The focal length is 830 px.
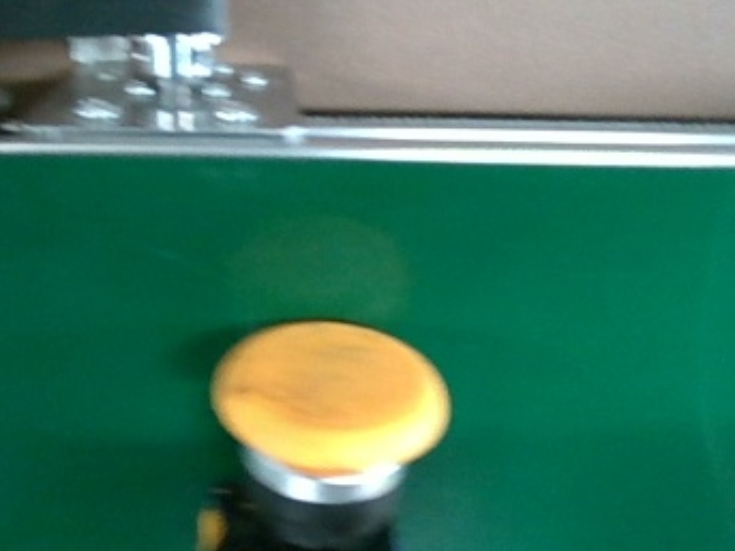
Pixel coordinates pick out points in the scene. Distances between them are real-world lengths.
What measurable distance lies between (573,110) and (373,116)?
0.051m

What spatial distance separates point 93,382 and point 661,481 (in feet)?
0.401

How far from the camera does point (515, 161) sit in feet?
0.489

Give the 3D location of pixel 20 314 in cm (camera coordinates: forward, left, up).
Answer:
(15.0, 6.5, -0.7)

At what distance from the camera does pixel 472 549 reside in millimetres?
185

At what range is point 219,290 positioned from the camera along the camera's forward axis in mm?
152

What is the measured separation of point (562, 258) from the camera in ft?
0.519

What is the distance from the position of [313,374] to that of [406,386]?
0.056 feet

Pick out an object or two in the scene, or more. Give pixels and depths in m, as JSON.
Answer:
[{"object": "orange-yellow capped button", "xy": [331, 395], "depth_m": 0.150}]

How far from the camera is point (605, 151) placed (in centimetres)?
15.2

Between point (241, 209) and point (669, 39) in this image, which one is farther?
point (669, 39)

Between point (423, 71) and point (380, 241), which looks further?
point (423, 71)

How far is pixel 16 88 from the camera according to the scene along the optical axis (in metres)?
0.160

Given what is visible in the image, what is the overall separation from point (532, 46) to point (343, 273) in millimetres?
92

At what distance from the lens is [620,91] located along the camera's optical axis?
0.220 meters

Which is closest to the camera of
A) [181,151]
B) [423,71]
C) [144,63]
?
[181,151]

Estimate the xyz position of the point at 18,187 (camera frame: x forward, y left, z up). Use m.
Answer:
(0.140, 0.060, 0.015)

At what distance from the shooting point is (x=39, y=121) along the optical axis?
0.468 feet
